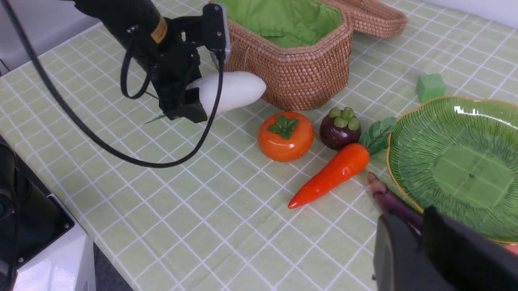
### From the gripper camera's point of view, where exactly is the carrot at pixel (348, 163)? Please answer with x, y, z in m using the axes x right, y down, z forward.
0.117, 0.016, 0.526

